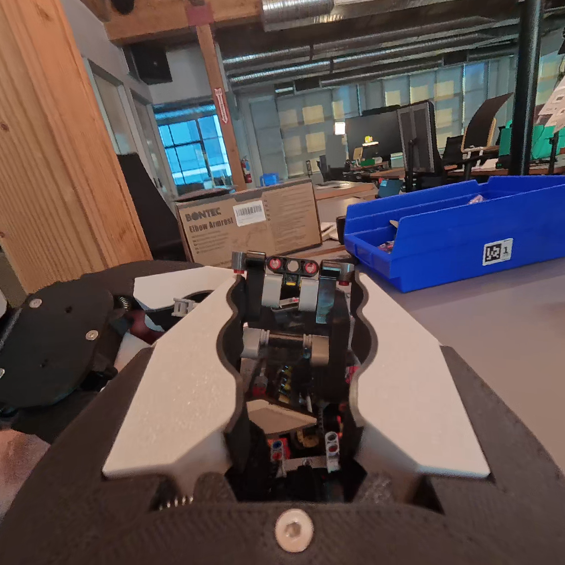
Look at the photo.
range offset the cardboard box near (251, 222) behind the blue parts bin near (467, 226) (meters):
0.28
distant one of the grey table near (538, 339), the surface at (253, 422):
grey table near (538, 339)
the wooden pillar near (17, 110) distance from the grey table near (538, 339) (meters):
0.72
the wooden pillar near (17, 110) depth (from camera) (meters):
0.52
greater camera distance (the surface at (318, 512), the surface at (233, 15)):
surface at (233, 15)
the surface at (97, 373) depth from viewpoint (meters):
0.16
